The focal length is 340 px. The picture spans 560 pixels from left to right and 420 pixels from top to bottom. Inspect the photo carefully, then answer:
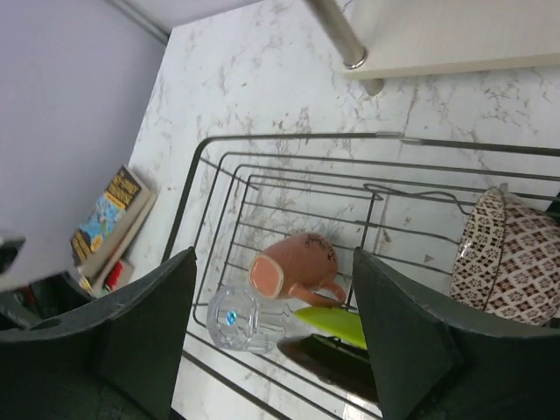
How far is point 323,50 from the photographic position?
51.1cm

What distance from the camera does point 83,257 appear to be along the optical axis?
646 mm

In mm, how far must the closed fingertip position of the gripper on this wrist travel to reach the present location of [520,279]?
164

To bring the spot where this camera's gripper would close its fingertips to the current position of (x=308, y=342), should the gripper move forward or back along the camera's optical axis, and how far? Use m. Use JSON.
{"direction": "forward", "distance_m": 0.128}

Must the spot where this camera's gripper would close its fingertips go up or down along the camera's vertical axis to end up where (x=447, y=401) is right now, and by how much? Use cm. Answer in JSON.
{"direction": "down", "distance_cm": 1.8}

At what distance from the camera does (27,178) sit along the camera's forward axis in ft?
2.14

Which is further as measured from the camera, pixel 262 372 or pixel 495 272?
pixel 262 372

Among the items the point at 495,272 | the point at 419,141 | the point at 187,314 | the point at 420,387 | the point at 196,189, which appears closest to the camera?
the point at 420,387

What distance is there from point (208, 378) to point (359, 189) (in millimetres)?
337

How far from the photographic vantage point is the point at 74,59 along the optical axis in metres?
0.69

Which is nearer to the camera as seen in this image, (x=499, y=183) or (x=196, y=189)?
(x=499, y=183)

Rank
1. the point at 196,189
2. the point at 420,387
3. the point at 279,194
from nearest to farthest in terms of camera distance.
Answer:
1. the point at 420,387
2. the point at 279,194
3. the point at 196,189

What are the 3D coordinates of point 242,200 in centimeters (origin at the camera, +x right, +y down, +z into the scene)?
(-5.1, -1.4, 49.5)

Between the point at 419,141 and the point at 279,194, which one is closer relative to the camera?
the point at 419,141

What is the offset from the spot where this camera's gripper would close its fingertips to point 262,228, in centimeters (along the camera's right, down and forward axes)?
(-2.0, 0.5, 33.8)

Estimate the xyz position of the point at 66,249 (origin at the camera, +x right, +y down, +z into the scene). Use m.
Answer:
(-0.453, 0.084, 0.727)

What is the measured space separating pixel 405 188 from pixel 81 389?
1.242ft

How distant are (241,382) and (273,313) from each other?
17.1cm

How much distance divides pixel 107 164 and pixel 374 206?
62.6 centimetres

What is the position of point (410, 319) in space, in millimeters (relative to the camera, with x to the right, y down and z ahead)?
(33, 27, 85)

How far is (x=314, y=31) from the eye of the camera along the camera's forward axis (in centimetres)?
53.2

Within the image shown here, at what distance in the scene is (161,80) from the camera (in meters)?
0.75

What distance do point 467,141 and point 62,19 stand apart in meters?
0.75

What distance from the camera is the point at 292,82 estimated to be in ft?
1.74

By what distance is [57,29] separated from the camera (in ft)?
2.14

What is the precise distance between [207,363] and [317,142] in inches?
13.86

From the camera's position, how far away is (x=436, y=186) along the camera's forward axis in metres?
0.37
